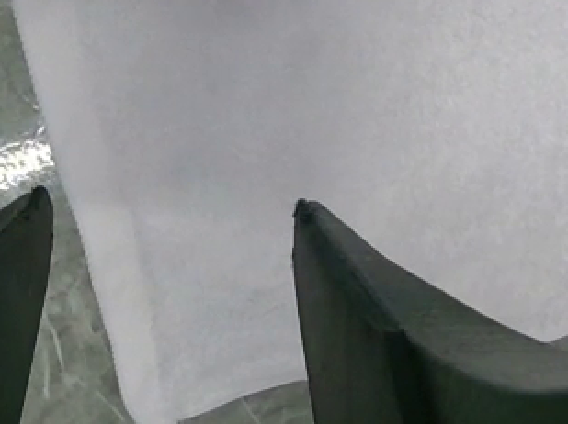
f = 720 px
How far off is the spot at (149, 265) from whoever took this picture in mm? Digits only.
270
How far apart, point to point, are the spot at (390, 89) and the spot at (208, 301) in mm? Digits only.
106
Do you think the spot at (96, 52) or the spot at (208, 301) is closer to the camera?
spot at (96, 52)
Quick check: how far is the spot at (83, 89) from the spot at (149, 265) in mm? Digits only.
73
